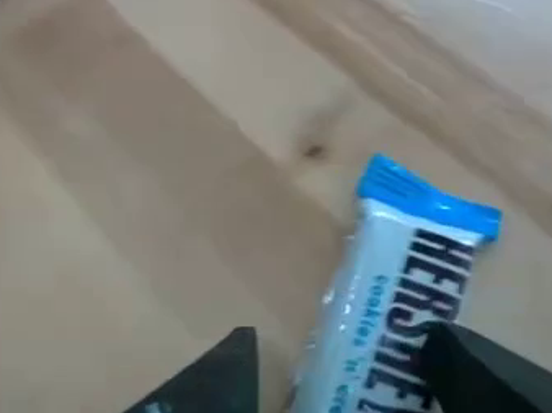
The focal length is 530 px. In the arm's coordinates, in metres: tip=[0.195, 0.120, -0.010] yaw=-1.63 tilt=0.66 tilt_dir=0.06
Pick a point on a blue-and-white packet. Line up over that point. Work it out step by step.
Blue-and-white packet: pixel (405, 301)
Spot straight below the gripper: (363, 352)
Gap right in the picture ≈ 0.009 m
Gap up in the picture ≈ 0.011 m
Picture right, in the arm's axes = (cos(yaw), sin(yaw)) = (cos(-1.63), sin(-1.63)) = (-0.059, -0.998)
Picture up, in the arm's axes = (-sin(yaw), cos(yaw)) = (0.998, -0.059)
Move = gap right * picture right + gap up * picture up = 0.009 * (-0.059, -0.998) + 0.011 * (0.998, -0.059) = (0.010, -0.010) m
New position = tip + move = (0.195, 0.120) + (0.010, -0.010) = (0.205, 0.110) m
Length of the move = sqrt(0.010^2 + (-0.010)^2) = 0.014 m
Already lined up (within 0.02 m)? 0.014 < 0.02, so yes
